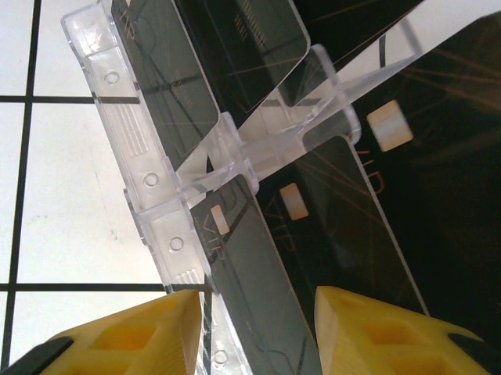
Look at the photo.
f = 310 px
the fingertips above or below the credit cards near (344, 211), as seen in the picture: below
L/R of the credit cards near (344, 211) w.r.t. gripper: right
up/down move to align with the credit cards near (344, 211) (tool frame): 0.029 m up
